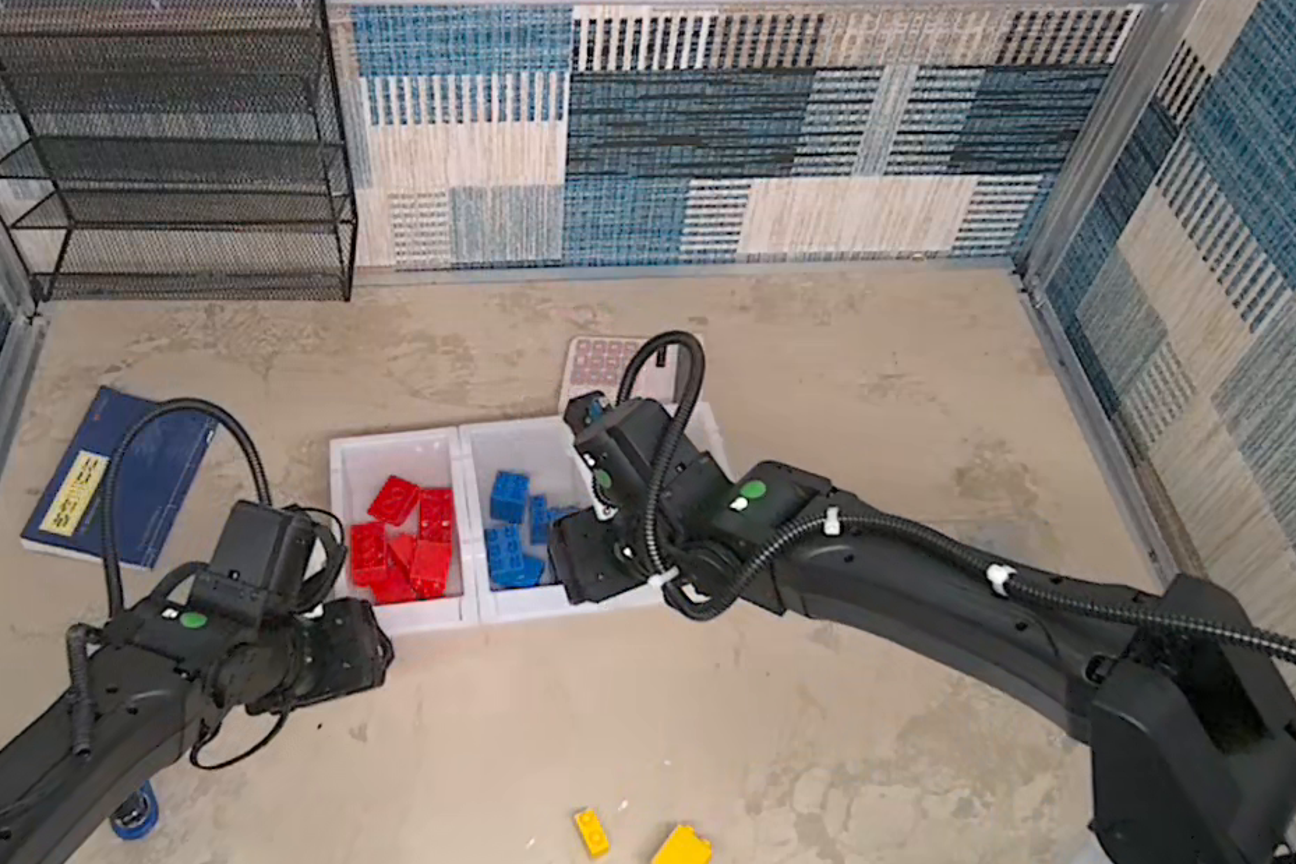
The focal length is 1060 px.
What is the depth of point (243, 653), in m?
0.620
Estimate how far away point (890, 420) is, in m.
1.090
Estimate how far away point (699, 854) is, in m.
0.807
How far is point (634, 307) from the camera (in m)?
1.194
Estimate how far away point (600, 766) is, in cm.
87.6
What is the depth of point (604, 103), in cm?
110.2
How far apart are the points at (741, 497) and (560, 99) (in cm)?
59.6
